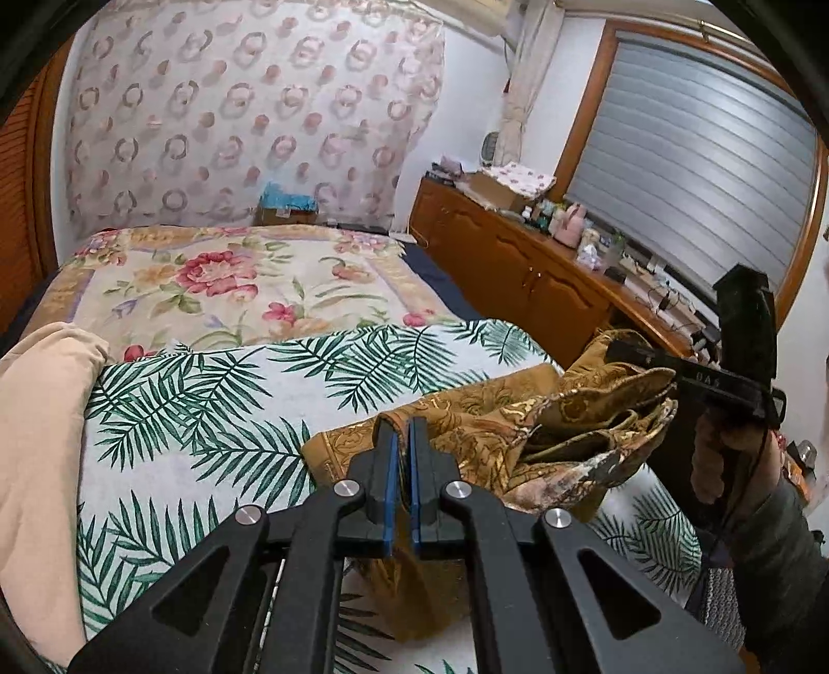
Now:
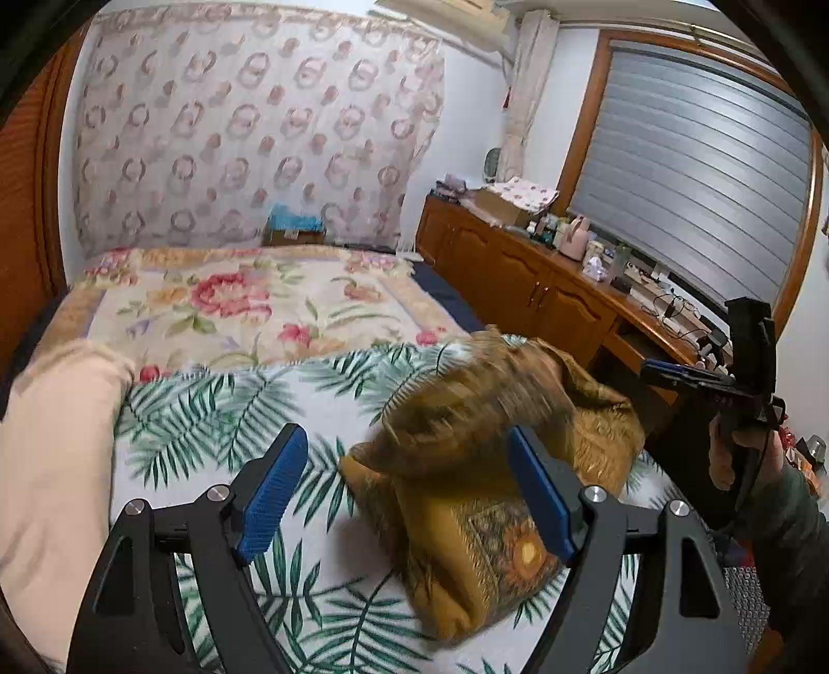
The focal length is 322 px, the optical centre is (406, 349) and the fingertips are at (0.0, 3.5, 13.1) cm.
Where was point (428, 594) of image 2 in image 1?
[390, 591]
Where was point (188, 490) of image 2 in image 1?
[152, 472]
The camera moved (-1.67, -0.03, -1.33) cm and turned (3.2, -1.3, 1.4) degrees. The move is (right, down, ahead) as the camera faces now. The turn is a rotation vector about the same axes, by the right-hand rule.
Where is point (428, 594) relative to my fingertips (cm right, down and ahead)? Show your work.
In image 1: (390, 591)
Lens distortion: too large to triangulate
Estimated depth ≈ 15.0 cm
Right of the camera ≈ 1.3 cm
Down from the camera ≈ 14.6 cm
Offset = (right, down, depth) - fingertips = (1.3, 14.6, 15.0) - (0.0, 3.5, 13.1) = (1.3, 11.1, 1.9) cm
Would the fingertips close on that exact spot? no
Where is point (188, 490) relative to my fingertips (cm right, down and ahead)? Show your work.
In image 1: (152, 472)
Lens distortion: too large to triangulate
Estimated depth ≈ 16.5 cm
Right of the camera ≈ -14.8 cm
Down from the camera ≈ 9.5 cm
Offset = (right, down, depth) - fingertips = (-14.8, 9.5, 16.5) - (0.0, 3.5, 13.1) = (-14.8, 6.0, 3.4) cm
Would the fingertips close on that exact spot? no
